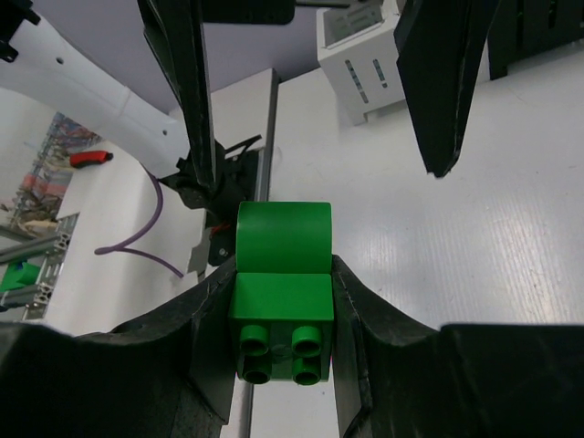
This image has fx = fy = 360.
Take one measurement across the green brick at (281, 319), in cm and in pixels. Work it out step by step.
Physical size ~ 3.5 cm
Edges: (280, 378), (282, 273)
Apparent size = sqrt((282 - 280)**2 + (378 - 273)**2) = 105 px
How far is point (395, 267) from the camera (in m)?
0.415
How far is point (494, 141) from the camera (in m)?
0.424
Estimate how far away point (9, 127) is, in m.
1.987
